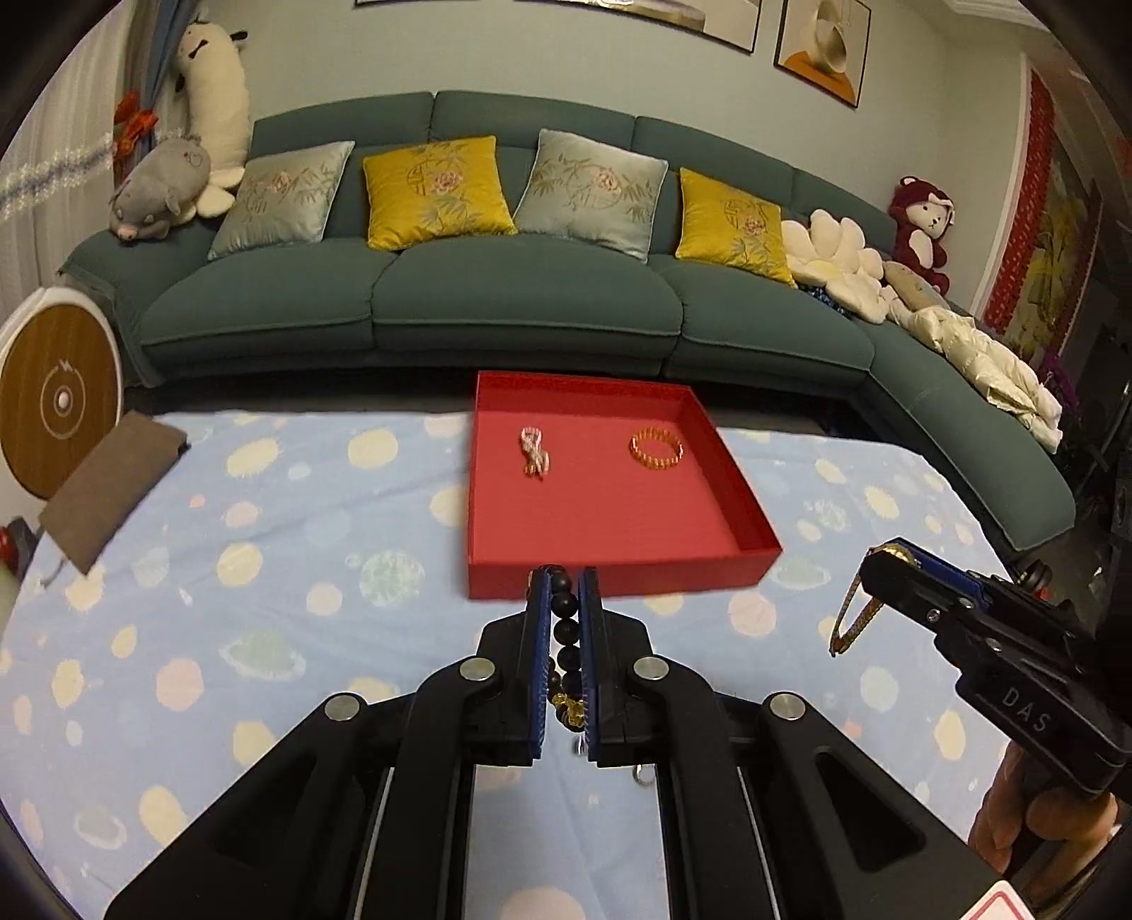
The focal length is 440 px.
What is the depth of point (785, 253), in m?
1.256
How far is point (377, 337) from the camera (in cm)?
86.3
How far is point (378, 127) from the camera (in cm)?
101.1
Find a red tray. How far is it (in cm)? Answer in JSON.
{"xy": [690, 525], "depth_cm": 38.9}
